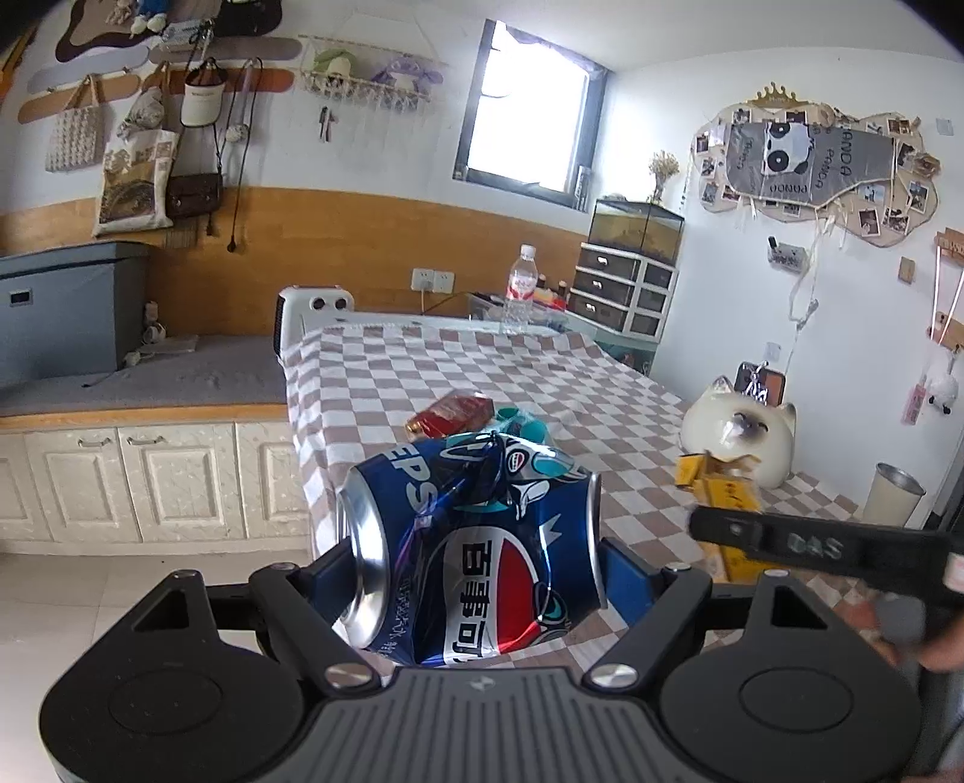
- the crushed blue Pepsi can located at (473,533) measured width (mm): 69
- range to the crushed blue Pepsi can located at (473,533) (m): 0.129
